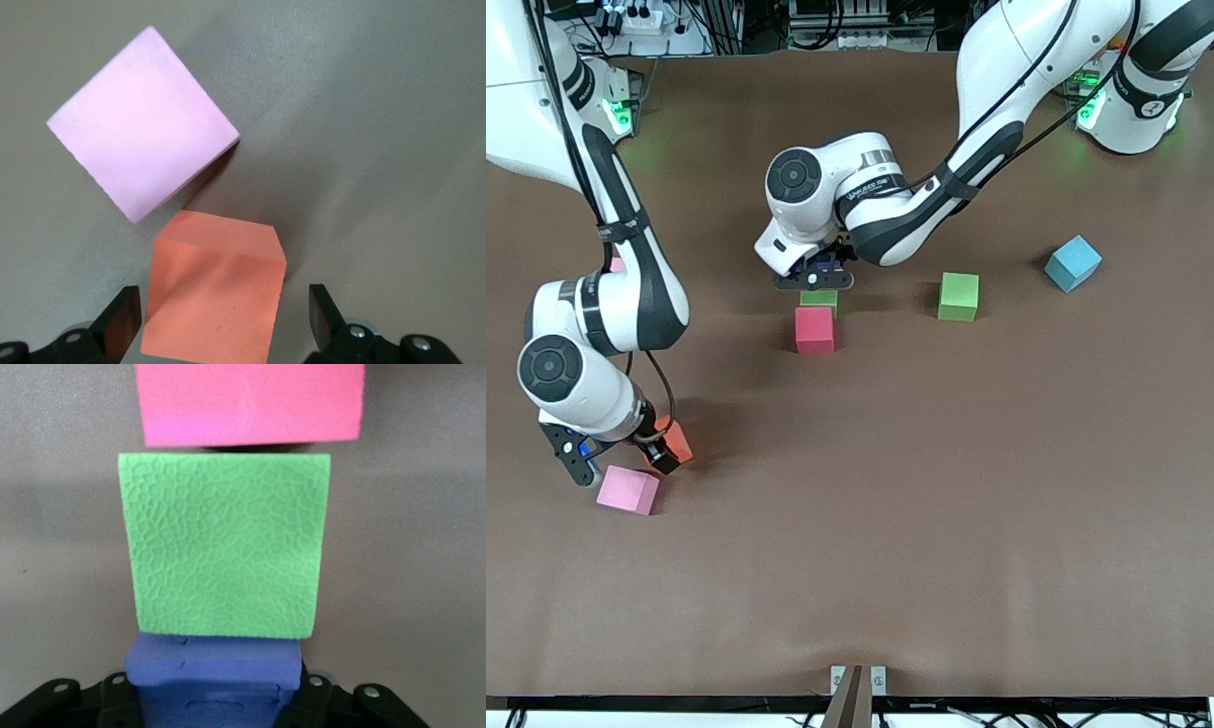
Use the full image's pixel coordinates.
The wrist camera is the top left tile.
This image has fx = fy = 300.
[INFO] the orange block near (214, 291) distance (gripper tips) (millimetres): 31
